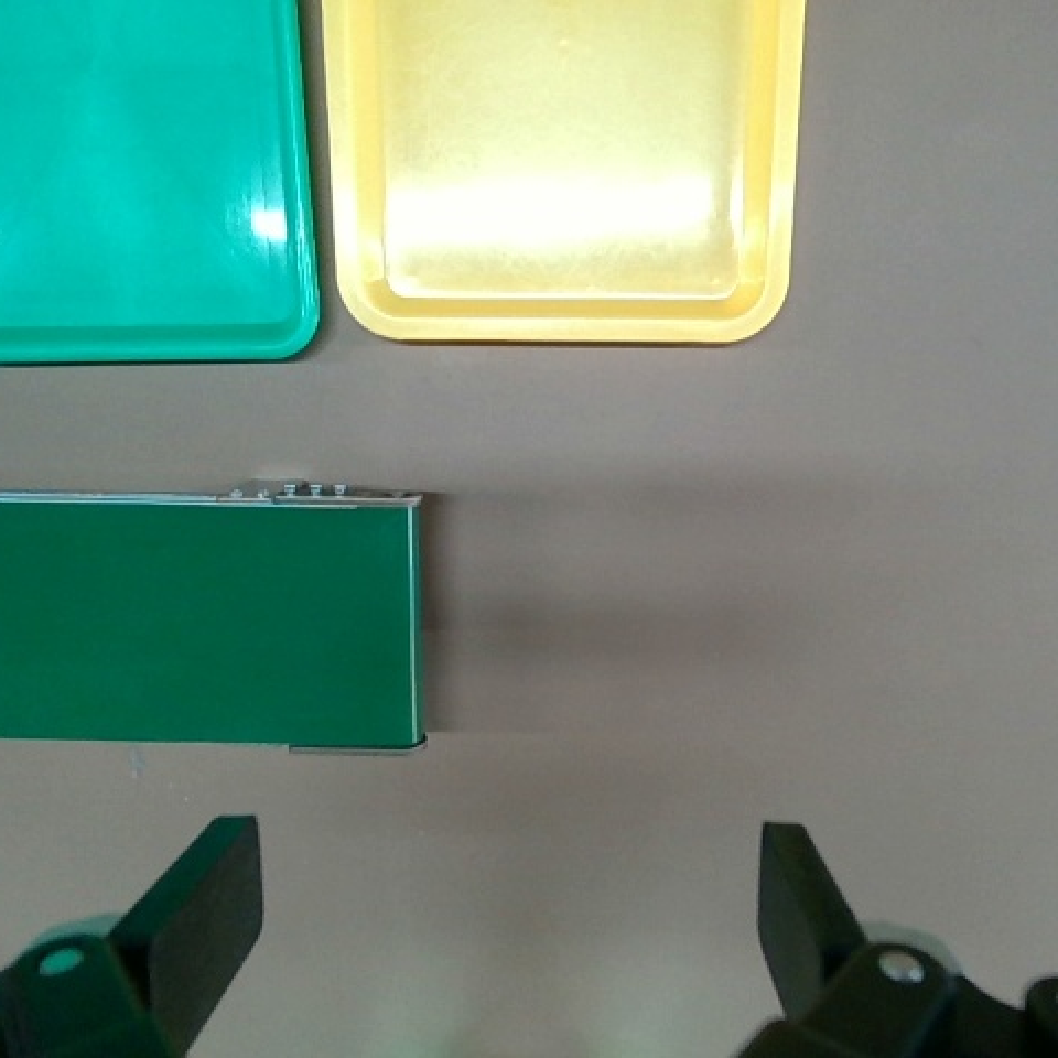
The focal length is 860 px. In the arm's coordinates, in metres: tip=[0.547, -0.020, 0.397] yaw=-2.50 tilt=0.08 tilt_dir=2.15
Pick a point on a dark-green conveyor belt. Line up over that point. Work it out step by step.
Dark-green conveyor belt: at (126, 618)
Where the gripper would land: (553, 504)
Error right in the image ≈ -0.251 m
Error up in the image ≈ -0.052 m
Image right, in the arm's axes = (cos(yaw), sin(yaw)) = (cos(-2.50), sin(-2.50)) = (-0.801, -0.598)
Image up, in the arm's axes = (-sin(yaw), cos(yaw)) = (0.598, -0.801)
Move = error right × image right + error up × image up = -0.251 × (-0.801, -0.598) + (-0.052) × (0.598, -0.801) = (0.170, 0.192) m
Target = tip + move = (0.547, -0.020) + (0.170, 0.192) = (0.717, 0.172) m
Length of the move = √(0.170² + 0.192²) = 0.256 m
Lined up already (within 0.02 m)? 0.256 ≥ 0.02, so no
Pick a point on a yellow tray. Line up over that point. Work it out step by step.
Yellow tray: at (558, 155)
Where the gripper would land: (553, 504)
Error right in the image ≈ 0.007 m
Error up in the image ≈ 0.212 m
Image right, in the arm's axes = (cos(yaw), sin(yaw)) = (cos(-2.50), sin(-2.50)) = (-0.801, -0.598)
Image up, in the arm's axes = (-sin(yaw), cos(yaw)) = (0.598, -0.801)
Move = error right × image right + error up × image up = 0.007 × (-0.801, -0.598) + 0.212 × (0.598, -0.801) = (0.121, -0.174) m
Target = tip + move = (0.547, -0.020) + (0.121, -0.174) = (0.668, -0.194) m
Length of the move = √(0.121² + (-0.174)²) = 0.212 m
Lined up already (within 0.02 m)? 0.212 ≥ 0.02, so no
